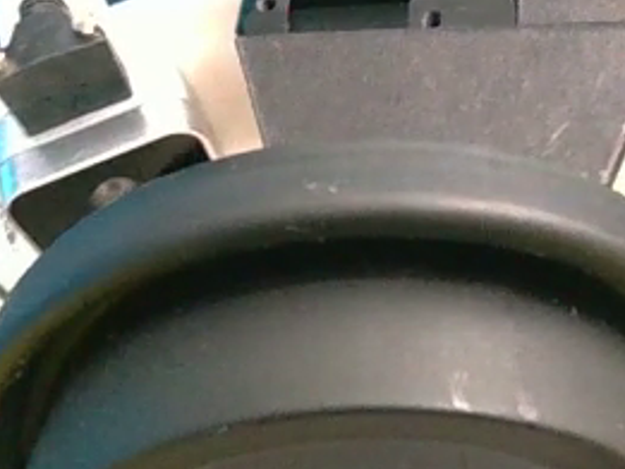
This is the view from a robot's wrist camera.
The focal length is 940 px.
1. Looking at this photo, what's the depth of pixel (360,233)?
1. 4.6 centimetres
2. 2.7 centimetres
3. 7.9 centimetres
3.
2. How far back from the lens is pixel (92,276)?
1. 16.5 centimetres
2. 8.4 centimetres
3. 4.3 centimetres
2.
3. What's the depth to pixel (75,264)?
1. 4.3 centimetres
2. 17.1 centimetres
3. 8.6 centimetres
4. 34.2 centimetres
3.
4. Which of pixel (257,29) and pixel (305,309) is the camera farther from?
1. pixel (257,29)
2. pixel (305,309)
1.
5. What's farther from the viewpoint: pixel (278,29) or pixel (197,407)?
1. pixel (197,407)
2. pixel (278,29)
2.
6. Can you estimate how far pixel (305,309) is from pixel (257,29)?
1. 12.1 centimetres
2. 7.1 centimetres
2.
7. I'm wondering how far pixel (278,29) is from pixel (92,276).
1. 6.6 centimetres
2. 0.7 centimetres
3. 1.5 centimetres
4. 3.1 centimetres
1.
